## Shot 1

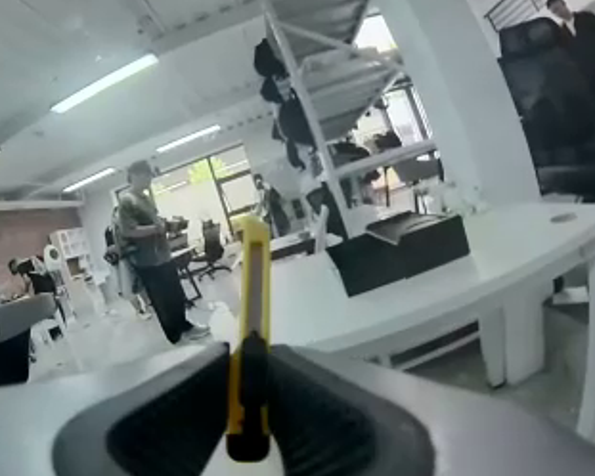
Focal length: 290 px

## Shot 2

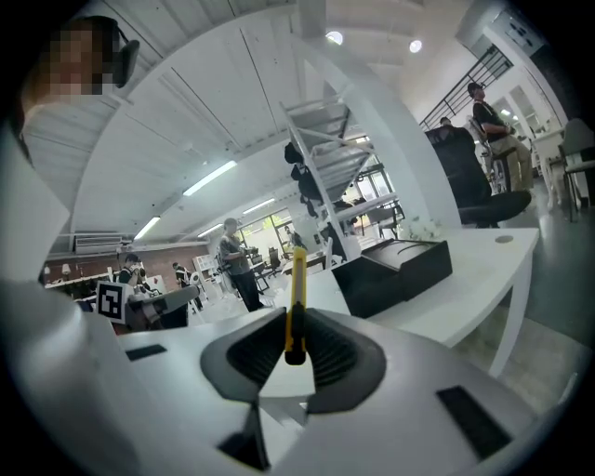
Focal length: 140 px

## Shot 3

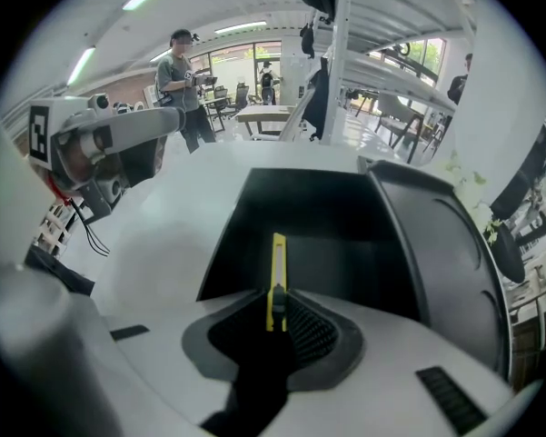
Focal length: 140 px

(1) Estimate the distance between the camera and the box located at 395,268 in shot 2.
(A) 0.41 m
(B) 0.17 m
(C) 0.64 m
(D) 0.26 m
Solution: D
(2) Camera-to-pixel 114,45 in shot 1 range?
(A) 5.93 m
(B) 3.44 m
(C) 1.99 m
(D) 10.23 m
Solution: C
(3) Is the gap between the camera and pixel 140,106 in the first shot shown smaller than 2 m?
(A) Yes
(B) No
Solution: B
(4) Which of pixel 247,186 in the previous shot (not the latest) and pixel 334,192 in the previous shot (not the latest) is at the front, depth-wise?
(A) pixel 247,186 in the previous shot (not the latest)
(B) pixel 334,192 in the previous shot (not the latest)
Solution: B
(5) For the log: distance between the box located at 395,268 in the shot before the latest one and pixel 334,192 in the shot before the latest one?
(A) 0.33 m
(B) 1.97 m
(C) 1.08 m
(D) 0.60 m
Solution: B
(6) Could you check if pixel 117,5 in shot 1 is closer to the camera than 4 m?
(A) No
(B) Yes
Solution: B
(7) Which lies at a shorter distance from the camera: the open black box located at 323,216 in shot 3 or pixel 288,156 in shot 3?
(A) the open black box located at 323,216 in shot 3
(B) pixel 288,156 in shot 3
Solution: A
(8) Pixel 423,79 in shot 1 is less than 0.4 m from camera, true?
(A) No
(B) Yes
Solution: A
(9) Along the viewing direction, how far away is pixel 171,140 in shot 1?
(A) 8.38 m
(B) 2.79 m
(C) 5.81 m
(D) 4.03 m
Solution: D
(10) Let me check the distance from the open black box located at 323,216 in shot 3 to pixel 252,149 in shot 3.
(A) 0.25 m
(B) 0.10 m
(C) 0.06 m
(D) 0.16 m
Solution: A
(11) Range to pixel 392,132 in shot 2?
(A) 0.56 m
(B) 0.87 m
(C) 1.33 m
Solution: A
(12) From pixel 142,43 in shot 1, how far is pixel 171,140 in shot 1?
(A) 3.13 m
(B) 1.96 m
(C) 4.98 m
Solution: B
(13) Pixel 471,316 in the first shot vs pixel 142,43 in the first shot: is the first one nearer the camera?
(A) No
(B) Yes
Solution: B
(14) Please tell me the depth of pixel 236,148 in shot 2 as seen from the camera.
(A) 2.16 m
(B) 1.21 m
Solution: A
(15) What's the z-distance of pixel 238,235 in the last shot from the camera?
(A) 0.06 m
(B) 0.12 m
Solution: B
